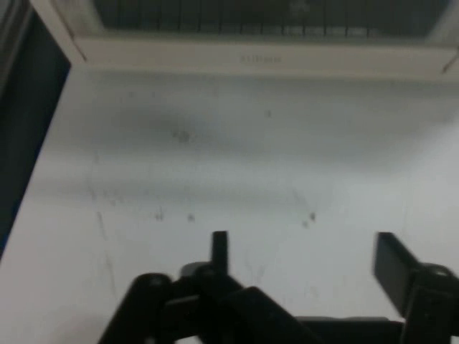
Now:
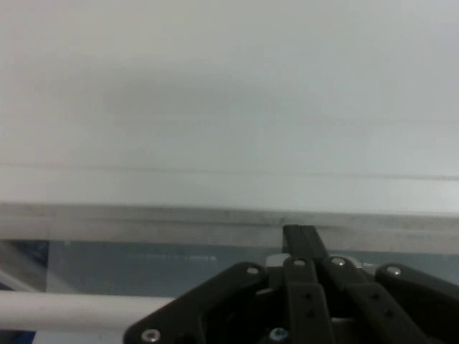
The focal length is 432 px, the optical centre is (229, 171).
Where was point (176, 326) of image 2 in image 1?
on the gripper
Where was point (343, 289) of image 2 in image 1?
on the gripper
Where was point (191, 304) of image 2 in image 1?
on the gripper
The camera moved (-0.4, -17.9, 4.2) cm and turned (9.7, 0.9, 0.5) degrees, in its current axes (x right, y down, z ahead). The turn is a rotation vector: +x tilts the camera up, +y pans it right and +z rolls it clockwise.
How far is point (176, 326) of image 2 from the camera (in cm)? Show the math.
In image 1: it moves with the camera, so can't triangulate
Depth ~ 10.4 cm
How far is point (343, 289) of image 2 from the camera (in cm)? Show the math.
In image 1: it moves with the camera, so can't triangulate
Depth ~ 12.0 cm
